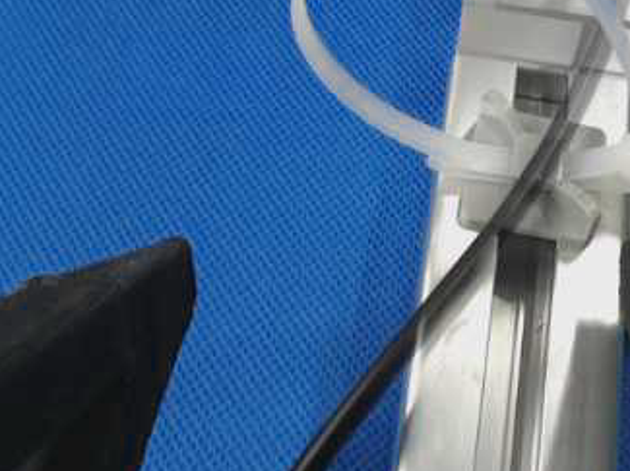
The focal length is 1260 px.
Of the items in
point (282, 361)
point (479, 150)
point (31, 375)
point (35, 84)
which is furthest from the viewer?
point (35, 84)

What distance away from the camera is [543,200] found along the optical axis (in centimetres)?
17.5

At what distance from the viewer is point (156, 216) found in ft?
0.693

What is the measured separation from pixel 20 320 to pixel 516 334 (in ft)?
0.257

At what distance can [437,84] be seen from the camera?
8.79 inches

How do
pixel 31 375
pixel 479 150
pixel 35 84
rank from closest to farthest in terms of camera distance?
pixel 31 375 < pixel 479 150 < pixel 35 84

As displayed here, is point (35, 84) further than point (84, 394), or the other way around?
point (35, 84)

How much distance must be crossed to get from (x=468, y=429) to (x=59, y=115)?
0.316ft

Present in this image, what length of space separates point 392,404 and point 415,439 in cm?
2.9

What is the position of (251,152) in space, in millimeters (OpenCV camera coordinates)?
(-11, -14, 217)

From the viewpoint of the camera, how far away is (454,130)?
0.185 metres

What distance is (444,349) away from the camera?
17.1 cm

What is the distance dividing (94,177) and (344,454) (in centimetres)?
6.4

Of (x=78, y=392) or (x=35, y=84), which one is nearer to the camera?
(x=78, y=392)

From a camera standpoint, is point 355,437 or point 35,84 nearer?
point 355,437

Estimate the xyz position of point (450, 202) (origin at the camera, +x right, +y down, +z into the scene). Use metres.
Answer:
(0.020, -0.005, 0.181)

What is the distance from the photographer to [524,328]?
17.7 centimetres

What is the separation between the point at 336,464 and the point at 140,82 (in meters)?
0.078

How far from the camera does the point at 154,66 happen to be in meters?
0.226

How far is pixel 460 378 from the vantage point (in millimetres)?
169

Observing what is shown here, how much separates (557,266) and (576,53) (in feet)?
0.118

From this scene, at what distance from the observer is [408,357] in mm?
170

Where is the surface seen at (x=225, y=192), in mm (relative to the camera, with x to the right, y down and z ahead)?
(-15, -7, 213)
